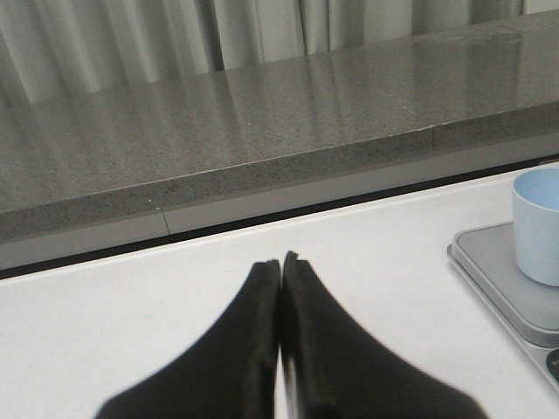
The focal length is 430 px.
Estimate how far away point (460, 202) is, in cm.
57.2
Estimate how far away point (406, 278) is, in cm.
45.7
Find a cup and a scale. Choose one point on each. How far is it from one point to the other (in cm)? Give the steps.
Cup: pixel (536, 187), depth ≈ 37.9 cm
Scale: pixel (525, 305), depth ≈ 35.7 cm
Offset in the image plane ≈ 10.0 cm
Depth offset = 37.9 − 35.7 = 2.2 cm
Total distance = √(offset in the image plane² + depth offset²) = √(10.0² + 2.2²) = 10.2 cm
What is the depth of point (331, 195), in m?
0.602
